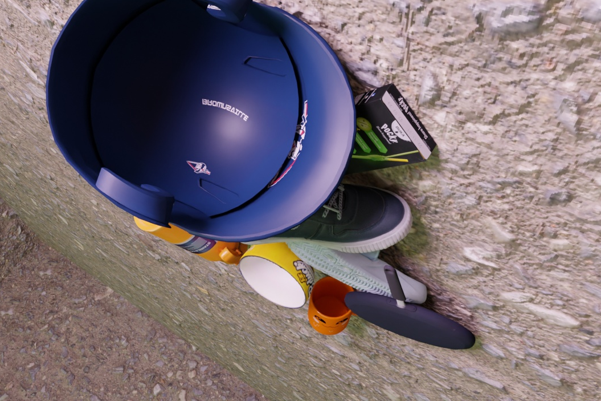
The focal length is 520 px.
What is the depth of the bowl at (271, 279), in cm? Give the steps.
Opposite edges: (249, 247), (306, 300)
Physical size across the line of sight ≈ 12.0 cm
Size in the image = √((306 − 249)² + (300 − 247)²) = 78 px
Depth = focal length × physical size / size in the image = 520 × 12.0 / 78 = 80.0 cm
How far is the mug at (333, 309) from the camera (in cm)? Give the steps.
Opposite edges: (330, 276), (330, 335)
Physical size across the line of sight ≈ 10.4 cm
Size in the image = 335 − 276 = 59 px
Depth = focal length × physical size / size in the image = 520 × 10.4 / 59 = 91.7 cm
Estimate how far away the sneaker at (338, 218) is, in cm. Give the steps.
Opposite edges: (246, 242), (411, 216)
Physical size across the line of sight ≈ 19.7 cm
Size in the image = √((411 − 246)² + (242 − 216)²) = 167 px
Depth = focal length × physical size / size in the image = 520 × 19.7 / 167 = 61.3 cm
